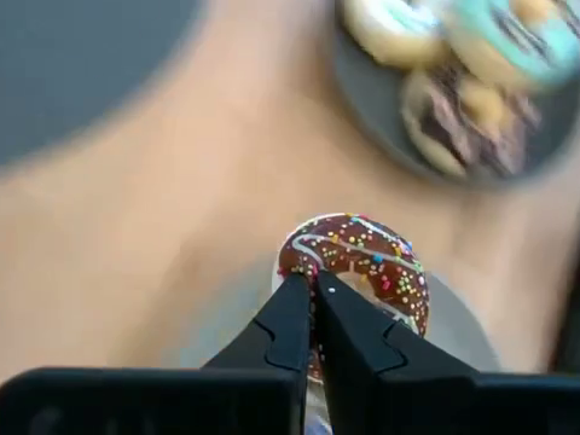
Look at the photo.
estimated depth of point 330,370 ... 7.6 cm
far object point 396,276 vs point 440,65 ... point 440,65
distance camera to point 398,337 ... 6.9 cm
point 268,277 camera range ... 21.4 cm
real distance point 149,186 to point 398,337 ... 17.6 cm
